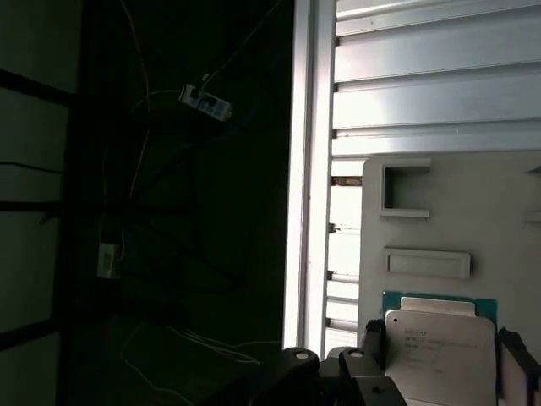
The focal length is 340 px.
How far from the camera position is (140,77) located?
1.280 meters

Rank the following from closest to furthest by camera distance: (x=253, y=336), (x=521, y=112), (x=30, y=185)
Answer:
(x=521, y=112), (x=253, y=336), (x=30, y=185)

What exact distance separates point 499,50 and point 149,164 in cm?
119.5

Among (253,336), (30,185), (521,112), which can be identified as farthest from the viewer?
(30,185)

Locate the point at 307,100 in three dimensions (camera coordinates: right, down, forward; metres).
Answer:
(0.031, -0.087, 0.266)

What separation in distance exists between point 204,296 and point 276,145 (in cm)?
57.6

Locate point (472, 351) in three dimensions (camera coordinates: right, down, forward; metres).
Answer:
(0.080, 0.055, 0.129)

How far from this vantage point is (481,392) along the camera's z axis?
12.6 cm

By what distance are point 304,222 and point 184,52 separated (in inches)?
45.98

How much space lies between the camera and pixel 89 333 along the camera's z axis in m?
1.347

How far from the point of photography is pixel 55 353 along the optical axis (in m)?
1.378

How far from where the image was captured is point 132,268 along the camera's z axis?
127.9cm

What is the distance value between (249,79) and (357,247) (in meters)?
0.995

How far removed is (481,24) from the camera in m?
0.232

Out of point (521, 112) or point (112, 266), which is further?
point (112, 266)

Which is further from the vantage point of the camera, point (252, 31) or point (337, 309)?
point (252, 31)

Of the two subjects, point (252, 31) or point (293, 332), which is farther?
point (252, 31)

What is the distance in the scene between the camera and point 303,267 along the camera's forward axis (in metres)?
0.259

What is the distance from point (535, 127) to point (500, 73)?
4.4 cm

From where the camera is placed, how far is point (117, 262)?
1.302m

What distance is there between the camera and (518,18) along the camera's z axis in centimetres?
22.6

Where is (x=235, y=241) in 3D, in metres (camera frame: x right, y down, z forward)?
(-0.112, 0.107, 1.126)

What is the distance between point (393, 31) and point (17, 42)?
1444 millimetres
